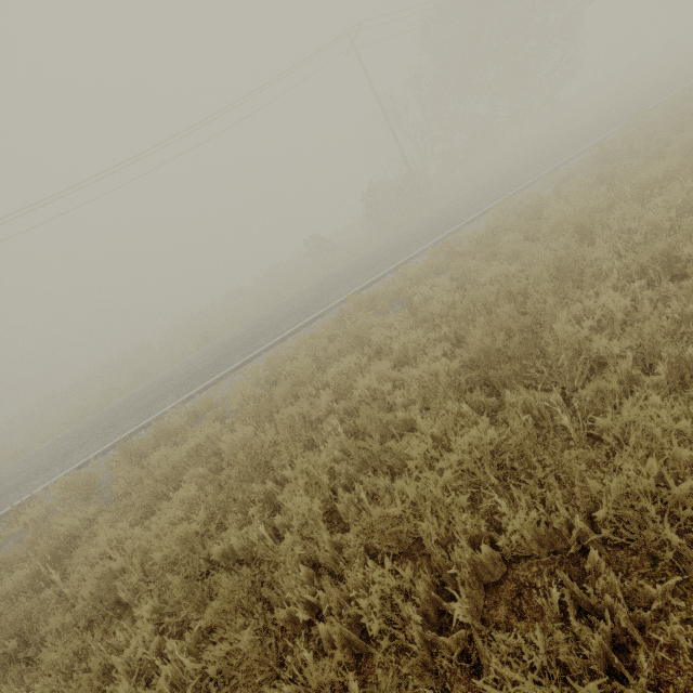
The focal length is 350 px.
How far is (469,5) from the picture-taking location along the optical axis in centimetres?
2419

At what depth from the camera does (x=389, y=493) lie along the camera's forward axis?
3.70 metres

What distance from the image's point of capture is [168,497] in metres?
5.91

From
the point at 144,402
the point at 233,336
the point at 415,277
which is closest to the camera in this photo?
the point at 415,277

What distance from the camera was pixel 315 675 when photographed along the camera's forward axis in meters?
2.19

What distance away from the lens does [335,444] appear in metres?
4.41

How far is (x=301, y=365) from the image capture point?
6.91 meters

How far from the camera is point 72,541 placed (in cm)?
597

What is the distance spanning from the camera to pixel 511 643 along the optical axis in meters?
2.09

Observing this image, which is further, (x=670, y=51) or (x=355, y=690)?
(x=670, y=51)

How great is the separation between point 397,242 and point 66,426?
773 inches

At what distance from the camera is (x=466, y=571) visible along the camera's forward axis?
2352mm

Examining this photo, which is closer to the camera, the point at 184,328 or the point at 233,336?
the point at 233,336

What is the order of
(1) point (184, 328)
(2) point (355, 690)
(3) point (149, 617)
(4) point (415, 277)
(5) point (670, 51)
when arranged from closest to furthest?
(2) point (355, 690)
(3) point (149, 617)
(4) point (415, 277)
(1) point (184, 328)
(5) point (670, 51)

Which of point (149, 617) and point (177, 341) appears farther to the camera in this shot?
point (177, 341)

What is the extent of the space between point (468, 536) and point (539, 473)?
2.35ft

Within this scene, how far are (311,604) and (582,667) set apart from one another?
1.96m

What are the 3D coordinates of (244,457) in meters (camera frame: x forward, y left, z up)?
(4.69, 1.39, -1.50)

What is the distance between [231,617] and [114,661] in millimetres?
1430

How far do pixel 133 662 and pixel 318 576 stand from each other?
1778mm

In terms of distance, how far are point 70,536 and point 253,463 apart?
394 centimetres

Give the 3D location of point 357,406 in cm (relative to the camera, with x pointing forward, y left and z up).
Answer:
(517, -17, -90)

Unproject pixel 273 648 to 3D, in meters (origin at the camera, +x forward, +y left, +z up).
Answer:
(2.65, 0.56, -2.31)
